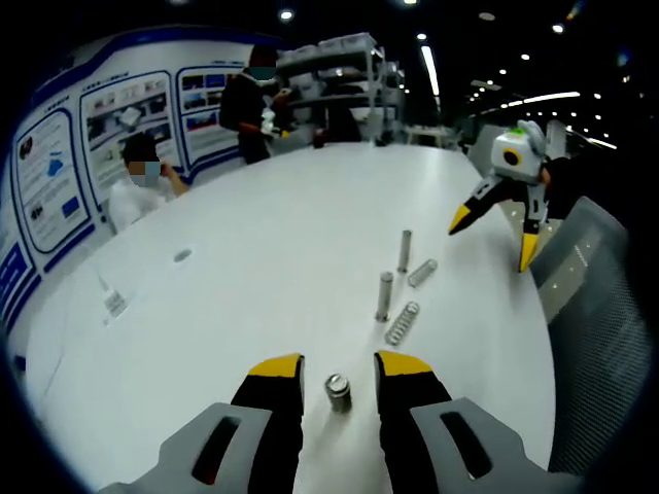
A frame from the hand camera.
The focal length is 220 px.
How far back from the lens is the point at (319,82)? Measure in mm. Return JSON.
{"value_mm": 1988}
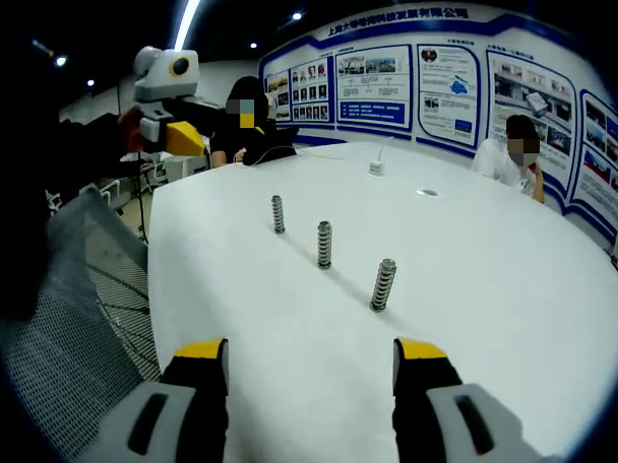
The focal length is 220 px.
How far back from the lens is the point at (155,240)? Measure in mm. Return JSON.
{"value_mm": 322}
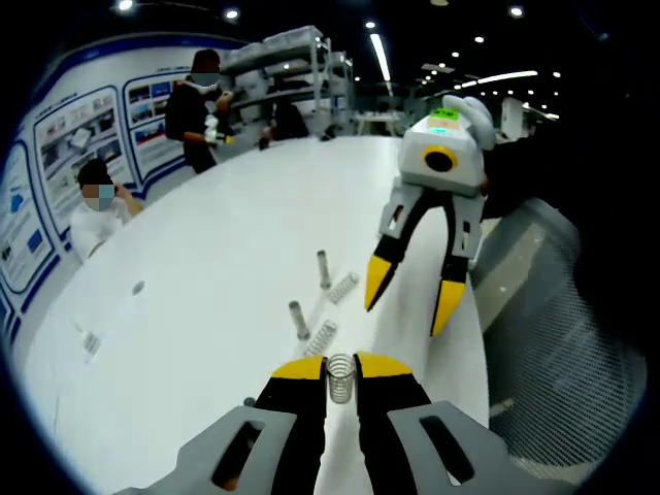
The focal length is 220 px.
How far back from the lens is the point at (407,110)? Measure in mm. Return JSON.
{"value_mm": 4119}
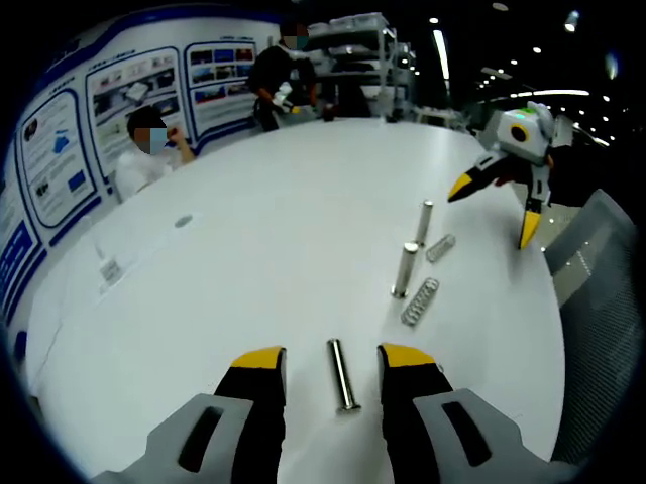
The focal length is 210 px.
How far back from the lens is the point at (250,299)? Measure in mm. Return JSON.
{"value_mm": 197}
